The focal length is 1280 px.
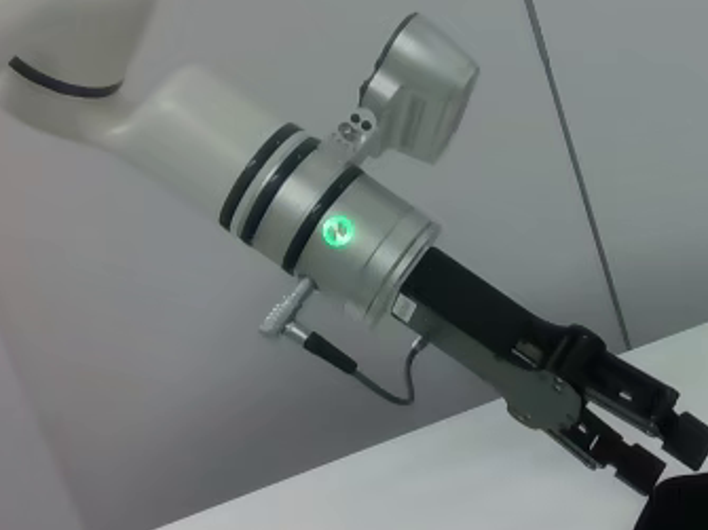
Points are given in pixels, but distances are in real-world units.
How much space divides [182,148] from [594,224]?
39.1cm

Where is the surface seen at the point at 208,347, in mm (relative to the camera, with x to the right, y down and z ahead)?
(-97, 55, 876)

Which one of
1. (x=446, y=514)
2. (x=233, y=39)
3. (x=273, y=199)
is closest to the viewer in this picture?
(x=273, y=199)

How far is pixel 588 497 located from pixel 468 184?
27.9 centimetres

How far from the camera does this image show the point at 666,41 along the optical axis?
2.707 ft

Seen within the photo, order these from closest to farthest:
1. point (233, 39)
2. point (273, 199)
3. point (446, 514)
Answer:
point (273, 199) → point (446, 514) → point (233, 39)

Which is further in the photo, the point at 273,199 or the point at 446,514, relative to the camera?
the point at 446,514

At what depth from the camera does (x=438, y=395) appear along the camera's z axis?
888mm

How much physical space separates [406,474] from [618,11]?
13.00 inches

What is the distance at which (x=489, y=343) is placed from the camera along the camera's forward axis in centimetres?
54.4

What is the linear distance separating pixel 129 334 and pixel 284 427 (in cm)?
12.1

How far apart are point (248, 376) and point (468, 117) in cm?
23.1

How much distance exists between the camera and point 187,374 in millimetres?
881

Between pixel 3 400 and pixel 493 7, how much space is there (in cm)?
41.3

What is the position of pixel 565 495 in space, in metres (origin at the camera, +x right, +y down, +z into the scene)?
(0.106, 0.116, 0.643)

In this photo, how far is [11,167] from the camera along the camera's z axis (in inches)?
33.03

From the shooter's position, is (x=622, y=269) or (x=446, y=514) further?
(x=622, y=269)

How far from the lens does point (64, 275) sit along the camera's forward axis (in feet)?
2.822

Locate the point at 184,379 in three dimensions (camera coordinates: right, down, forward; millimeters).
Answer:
(-112, 76, 882)

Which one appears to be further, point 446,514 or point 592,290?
point 592,290

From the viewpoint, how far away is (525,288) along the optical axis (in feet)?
2.856

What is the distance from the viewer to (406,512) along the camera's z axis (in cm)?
68.6

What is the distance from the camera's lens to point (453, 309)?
54.6cm
